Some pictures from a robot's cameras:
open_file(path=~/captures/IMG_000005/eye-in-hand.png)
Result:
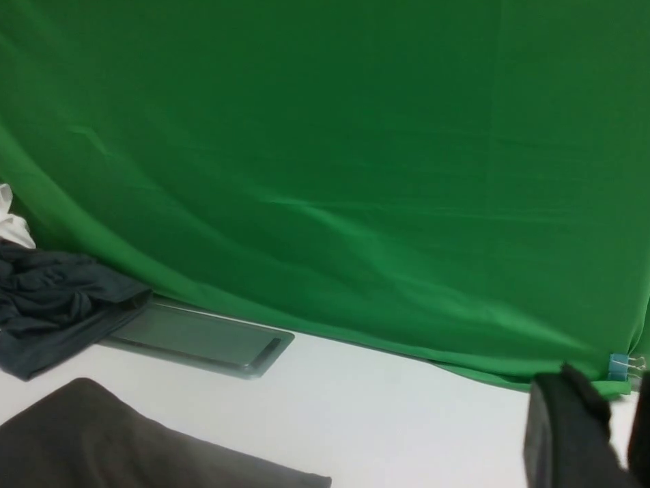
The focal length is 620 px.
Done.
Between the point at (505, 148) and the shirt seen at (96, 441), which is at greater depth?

The point at (505, 148)

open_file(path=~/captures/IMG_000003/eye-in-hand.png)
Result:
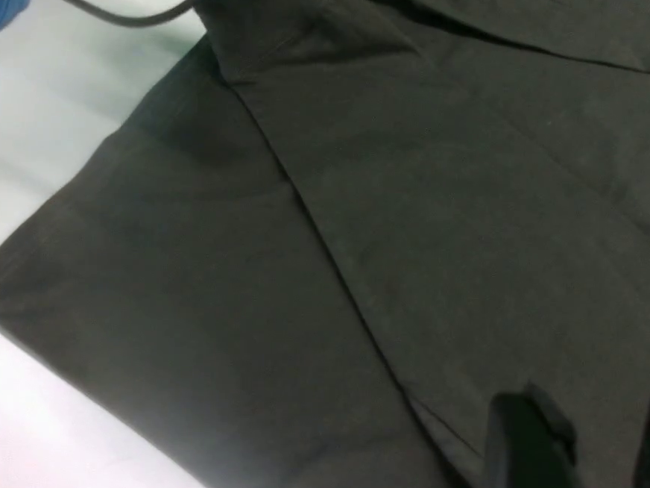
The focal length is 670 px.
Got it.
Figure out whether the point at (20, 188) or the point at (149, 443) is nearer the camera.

The point at (149, 443)

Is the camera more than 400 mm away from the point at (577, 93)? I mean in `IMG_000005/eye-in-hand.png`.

Yes

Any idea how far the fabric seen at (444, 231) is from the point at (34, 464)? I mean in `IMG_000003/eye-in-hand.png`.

~274 mm

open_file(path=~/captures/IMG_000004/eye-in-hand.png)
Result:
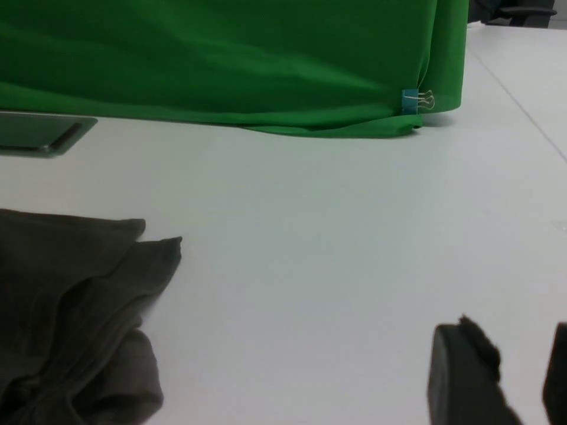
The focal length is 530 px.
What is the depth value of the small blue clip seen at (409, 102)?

~634 mm

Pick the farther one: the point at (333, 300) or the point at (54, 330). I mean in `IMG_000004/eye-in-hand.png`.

The point at (333, 300)

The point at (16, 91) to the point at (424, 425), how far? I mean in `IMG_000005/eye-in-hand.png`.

~600 mm

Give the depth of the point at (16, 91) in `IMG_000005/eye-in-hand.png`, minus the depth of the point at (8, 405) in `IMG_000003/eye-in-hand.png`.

360 mm

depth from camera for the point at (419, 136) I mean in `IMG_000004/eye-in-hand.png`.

~627 mm

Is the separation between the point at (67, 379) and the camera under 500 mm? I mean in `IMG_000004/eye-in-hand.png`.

Yes

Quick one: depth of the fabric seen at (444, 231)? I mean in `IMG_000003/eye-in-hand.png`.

~418 mm

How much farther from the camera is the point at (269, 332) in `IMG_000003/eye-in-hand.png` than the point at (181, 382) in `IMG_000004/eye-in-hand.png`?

85 mm

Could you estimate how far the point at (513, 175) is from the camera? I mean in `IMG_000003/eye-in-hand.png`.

~432 mm

